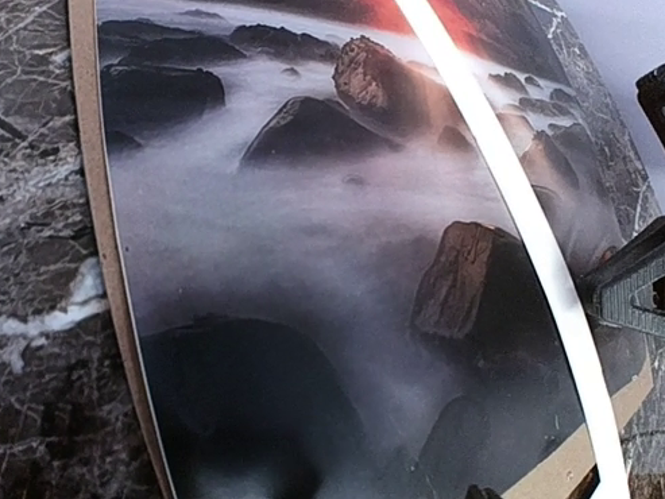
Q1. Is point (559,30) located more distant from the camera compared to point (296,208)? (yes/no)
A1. yes

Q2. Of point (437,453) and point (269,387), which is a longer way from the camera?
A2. Point (437,453) lies farther out.

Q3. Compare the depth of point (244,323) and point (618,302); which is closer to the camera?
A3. I'd say point (244,323).

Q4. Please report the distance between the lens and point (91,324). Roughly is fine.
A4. Point (91,324) sits about 10 cm away.

